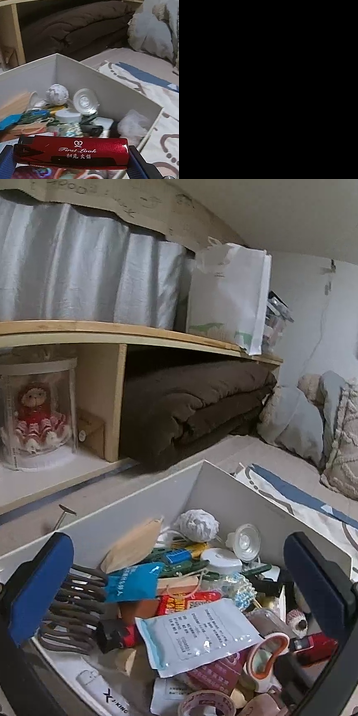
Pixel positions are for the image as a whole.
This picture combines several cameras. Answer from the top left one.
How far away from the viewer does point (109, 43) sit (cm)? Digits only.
80
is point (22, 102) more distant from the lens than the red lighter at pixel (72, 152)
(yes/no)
Yes
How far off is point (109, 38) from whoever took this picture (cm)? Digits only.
77
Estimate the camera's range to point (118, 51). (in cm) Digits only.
82
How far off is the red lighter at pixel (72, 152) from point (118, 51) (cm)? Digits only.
78
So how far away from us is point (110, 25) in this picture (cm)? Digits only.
71
